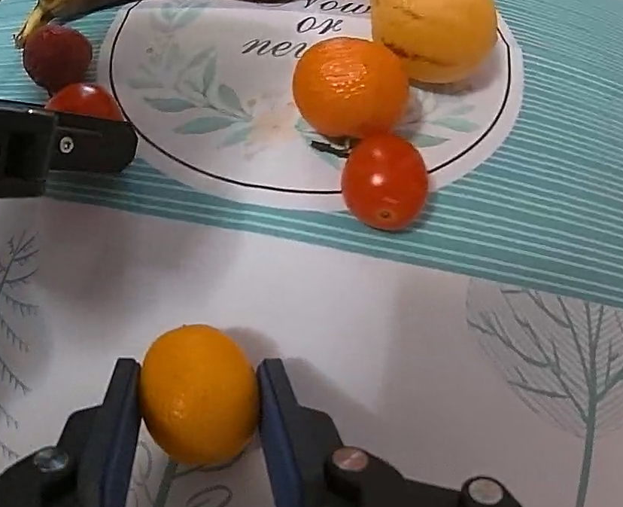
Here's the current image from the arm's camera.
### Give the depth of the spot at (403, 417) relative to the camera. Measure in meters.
Roughly 0.127 m.

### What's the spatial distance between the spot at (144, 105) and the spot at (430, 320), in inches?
Roughly 5.5 in.

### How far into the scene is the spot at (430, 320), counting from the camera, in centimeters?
Roughly 14.0 cm.

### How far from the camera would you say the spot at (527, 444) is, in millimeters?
Roughly 123 mm.

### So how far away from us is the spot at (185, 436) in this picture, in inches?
Roughly 3.8 in.

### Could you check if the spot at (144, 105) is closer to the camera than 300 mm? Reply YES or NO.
YES.

